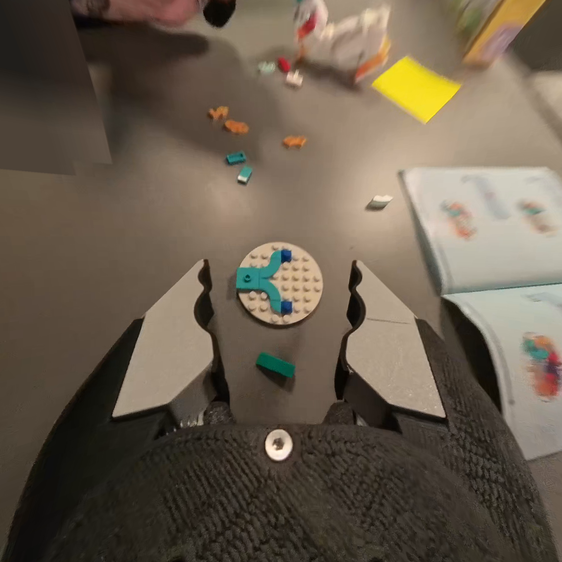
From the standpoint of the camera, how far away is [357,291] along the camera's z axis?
0.10m

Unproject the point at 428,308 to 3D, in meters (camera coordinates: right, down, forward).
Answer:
(0.116, 0.022, 0.186)

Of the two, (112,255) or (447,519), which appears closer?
(447,519)

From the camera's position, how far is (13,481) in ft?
0.41

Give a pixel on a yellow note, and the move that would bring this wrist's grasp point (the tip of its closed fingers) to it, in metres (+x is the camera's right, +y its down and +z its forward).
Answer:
(416, 88), offset (0.160, -0.214, 0.125)

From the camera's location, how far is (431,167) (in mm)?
238

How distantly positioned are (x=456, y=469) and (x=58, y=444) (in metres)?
0.09

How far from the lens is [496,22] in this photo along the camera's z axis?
0.27 metres

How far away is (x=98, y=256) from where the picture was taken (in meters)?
0.17

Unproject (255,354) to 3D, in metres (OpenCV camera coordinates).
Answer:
(-0.017, 0.050, 0.159)

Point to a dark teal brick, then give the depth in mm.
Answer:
(275,368), 151 mm

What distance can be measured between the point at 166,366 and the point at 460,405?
82 mm

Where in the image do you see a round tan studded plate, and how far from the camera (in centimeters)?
(301,282), 17.8 centimeters

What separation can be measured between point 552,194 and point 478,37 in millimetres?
217

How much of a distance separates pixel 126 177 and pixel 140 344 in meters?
0.17

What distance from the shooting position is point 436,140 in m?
0.25

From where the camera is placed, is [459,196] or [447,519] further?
[459,196]

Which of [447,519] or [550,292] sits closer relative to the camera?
[447,519]

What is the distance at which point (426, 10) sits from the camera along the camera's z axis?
33.9 cm

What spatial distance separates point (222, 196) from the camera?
0.643ft
